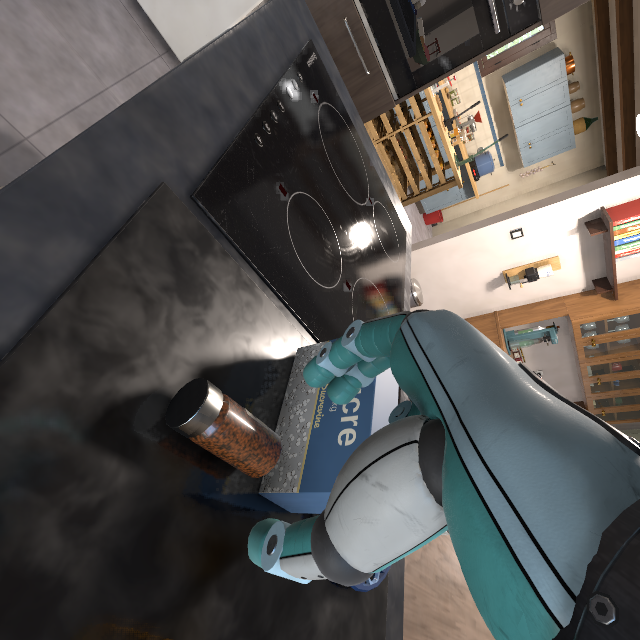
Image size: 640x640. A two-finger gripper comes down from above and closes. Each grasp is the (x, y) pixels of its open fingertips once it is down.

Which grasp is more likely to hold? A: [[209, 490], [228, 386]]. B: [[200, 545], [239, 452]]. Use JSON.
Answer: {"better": "A", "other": "finger_hits_object"}

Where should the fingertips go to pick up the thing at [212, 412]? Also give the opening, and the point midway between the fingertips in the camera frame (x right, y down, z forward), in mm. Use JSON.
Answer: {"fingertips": [[211, 488], [226, 386]], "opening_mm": 81, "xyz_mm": [-82, 94, 305]}

